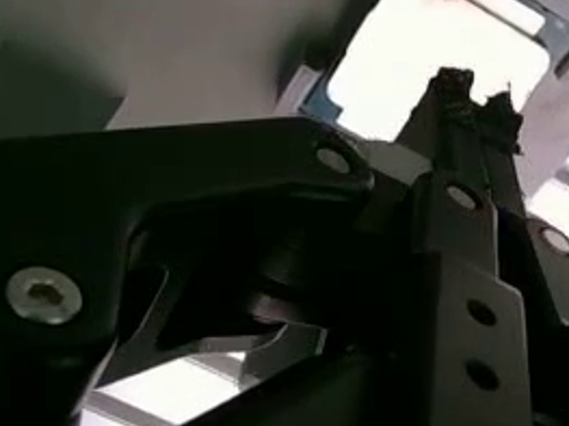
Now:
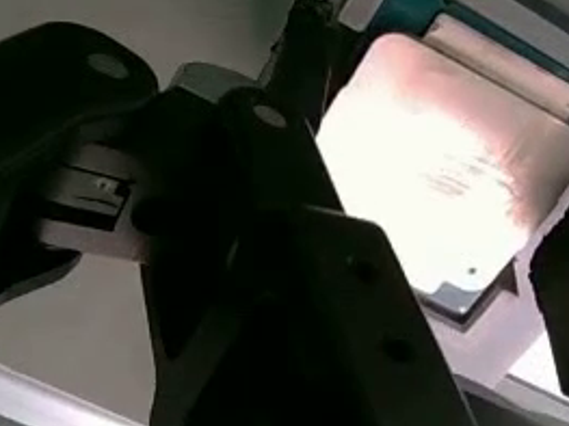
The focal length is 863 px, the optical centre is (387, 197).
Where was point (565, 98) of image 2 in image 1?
[532, 21]
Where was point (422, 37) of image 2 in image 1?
out of view
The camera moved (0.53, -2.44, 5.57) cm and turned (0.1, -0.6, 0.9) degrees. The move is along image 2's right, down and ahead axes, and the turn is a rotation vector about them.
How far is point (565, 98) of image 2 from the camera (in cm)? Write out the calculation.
In image 1: (532, 21)
Lens distortion: small
Without the rotation = (532, 21) rotated by (-0.1, 0.6, -0.9) degrees = (538, 20)
Parallax in y = 20 − 98 = -78 px
Pixels from centre = 20 − 197 = -177 px
Depth = (focal length × move down − pixels from centre × move ahead) / parallax = (863 × (-2.44) − (-177) × 5.57) / (-78) = (-2105.72 − (-985.89)) / (-78) = -1119.83 / (-78) = 14.4 cm
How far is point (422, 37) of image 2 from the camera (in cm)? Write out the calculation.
In image 1: out of view, so can't triangulate
Estimated depth ≈ 13.9 cm
